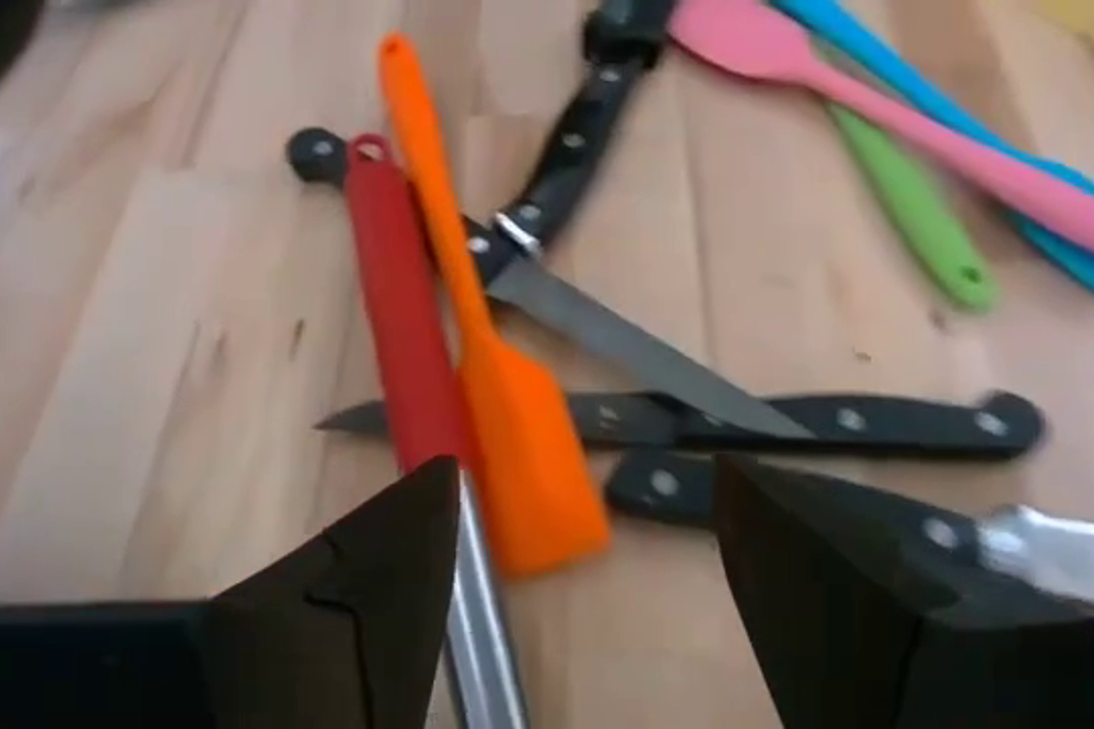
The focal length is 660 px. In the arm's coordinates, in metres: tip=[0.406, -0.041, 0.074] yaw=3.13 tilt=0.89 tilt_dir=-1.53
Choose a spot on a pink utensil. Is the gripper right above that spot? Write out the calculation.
Pink utensil: at (1078, 213)
Spot straight below the gripper: (592, 595)
Offset right in the picture: about 0.166 m
Offset up in the picture: about 0.116 m
Picture right, in the arm's axes = (cos(yaw), sin(yaw)) = (cos(3.13), sin(3.13)) = (-1.000, 0.012)
Picture up, in the arm's axes = (-sin(yaw), cos(yaw)) = (-0.012, -1.000)
Move = offset right * picture right + offset up * picture up = 0.166 * (-1.000, 0.012) + 0.116 * (-0.012, -1.000) = (-0.167, -0.114) m
Target = tip + move = (0.406, -0.041) + (-0.167, -0.114) = (0.239, -0.155) m
Length of the move = sqrt((-0.167)^2 + (-0.114)^2) = 0.202 m
Lined up (within 0.02 m)? 0.202 >= 0.02, so no
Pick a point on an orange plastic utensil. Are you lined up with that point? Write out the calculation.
Orange plastic utensil: at (541, 503)
Spot straight below the gripper: (592, 595)
Offset right in the picture: about -0.013 m
Offset up in the picture: about 0.022 m
Picture right, in the arm's axes = (cos(yaw), sin(yaw)) = (cos(3.13), sin(3.13)) = (-1.000, 0.012)
Picture up, in the arm's axes = (-sin(yaw), cos(yaw)) = (-0.012, -1.000)
Move = offset right * picture right + offset up * picture up = -0.013 * (-1.000, 0.012) + 0.022 * (-0.012, -1.000) = (0.013, -0.022) m
Target = tip + move = (0.406, -0.041) + (0.013, -0.022) = (0.419, -0.063) m
Length of the move = sqrt(0.013^2 + (-0.022)^2) = 0.026 m
Lined up (within 0.02 m)? 0.026 >= 0.02, so no
